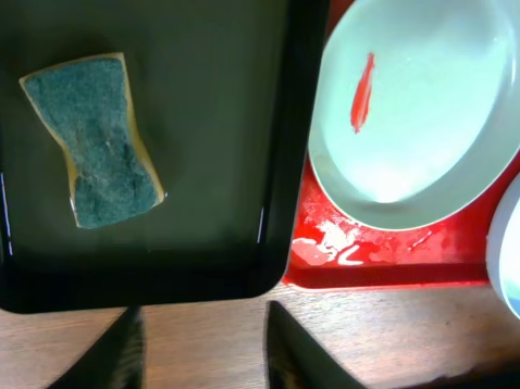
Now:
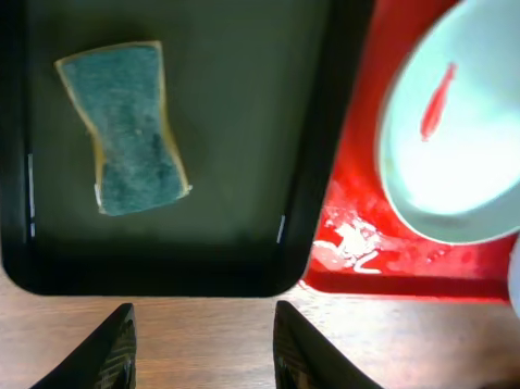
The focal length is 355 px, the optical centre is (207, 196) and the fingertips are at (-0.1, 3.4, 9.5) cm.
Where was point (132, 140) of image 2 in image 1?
[102, 152]
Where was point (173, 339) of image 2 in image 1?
[162, 347]
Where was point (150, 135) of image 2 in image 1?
[120, 146]
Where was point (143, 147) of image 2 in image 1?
[113, 158]
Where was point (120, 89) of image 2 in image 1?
[85, 103]
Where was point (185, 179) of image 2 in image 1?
[159, 187]
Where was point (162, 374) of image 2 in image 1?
[155, 382]
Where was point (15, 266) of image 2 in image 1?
out of view
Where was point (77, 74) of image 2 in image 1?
[41, 90]
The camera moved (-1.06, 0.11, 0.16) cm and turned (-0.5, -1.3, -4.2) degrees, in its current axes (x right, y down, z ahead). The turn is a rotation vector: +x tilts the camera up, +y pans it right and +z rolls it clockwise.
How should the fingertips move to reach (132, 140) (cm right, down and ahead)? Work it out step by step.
Same point in image 1: (102, 152)
Lens distortion: small
Without the rotation = (102, 152) rotated by (0.5, 1.3, 4.2) degrees = (114, 142)
Disparity in x = 114 - 132 = -18 px
Pixels from centre = 114 - 207 = -93 px
Depth = (focal length * move right - pixels from centre * move ahead) / disparity = (355 * (-1.06) - (-93) * 0.16) / (-18) = (-376.3 - (-14.88)) / (-18) = -361.42 / (-18) = 20.1 cm
Right of the camera = (x - centre x) * depth / focal length = (132 - 207) * 20.1 / 355 = -4.2 cm
Down from the camera = (y - centre y) * depth / focal length = (140 - 196) * 20.1 / 355 = -3.2 cm
From the fingertips = (right, down, depth) - fingertips = (-4.2, -3.2, 20.1) - (-0.1, 3.4, 9.5) = (-4.1, -6.6, 10.6) cm
Between the fingers? no
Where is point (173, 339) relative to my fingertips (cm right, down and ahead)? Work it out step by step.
Same point in image 1: (162, 347)
Lens distortion: small
Without the rotation = (162, 347) rotated by (0.5, 1.3, 4.2) degrees = (160, 340)
Disparity in x = 160 - 173 = -13 px
Pixels from centre = 160 - 207 = -47 px
Depth = (focal length * move right - pixels from centre * move ahead) / disparity = (355 * (-1.06) - (-47) * 0.16) / (-13) = (-376.3 - (-7.52)) / (-13) = -368.78 / (-13) = 28.4 cm
Right of the camera = (x - centre x) * depth / focal length = (173 - 207) * 28.4 / 355 = -2.7 cm
Down from the camera = (y - centre y) * depth / focal length = (339 - 196) * 28.4 / 355 = 11.4 cm
From the fingertips = (right, down, depth) - fingertips = (-2.7, 11.4, 28.4) - (-0.1, 3.4, 9.5) = (-2.6, 8.0, 18.9) cm
Between the fingers? no
